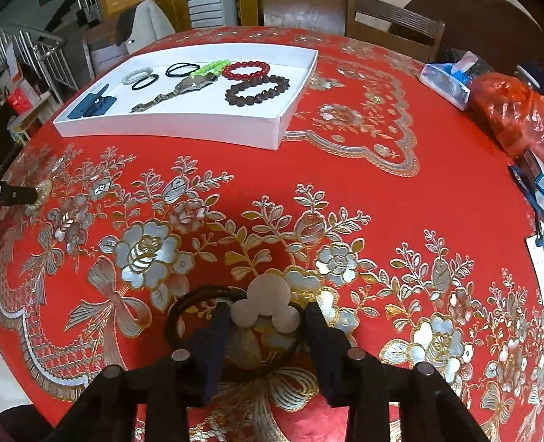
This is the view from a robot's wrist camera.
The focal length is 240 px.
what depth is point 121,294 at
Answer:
12.5 centimeters.
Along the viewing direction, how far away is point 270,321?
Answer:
12.0 centimeters.
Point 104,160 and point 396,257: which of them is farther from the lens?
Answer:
Point 104,160.
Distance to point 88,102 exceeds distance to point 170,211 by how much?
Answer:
7.6 centimeters.
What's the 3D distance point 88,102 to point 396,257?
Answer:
41.0 centimeters.
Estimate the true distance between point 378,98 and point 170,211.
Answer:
28.3 centimeters.
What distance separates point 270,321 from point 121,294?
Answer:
9.8 centimeters.
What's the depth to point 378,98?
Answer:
26.0 centimeters.
